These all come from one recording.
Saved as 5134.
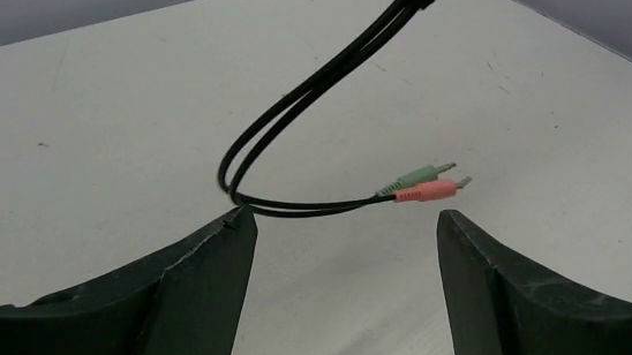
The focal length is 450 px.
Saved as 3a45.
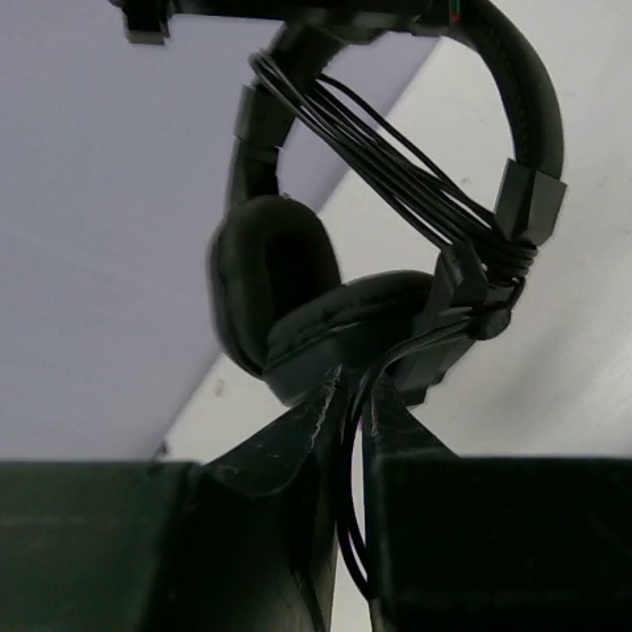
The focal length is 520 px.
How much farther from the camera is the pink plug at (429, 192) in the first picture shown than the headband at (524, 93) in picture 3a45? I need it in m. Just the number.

0.200

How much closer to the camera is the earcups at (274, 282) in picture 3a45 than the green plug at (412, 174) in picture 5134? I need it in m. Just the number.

0.148

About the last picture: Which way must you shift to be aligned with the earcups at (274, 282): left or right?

left

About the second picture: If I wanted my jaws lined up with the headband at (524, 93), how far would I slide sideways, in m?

right: 0.054

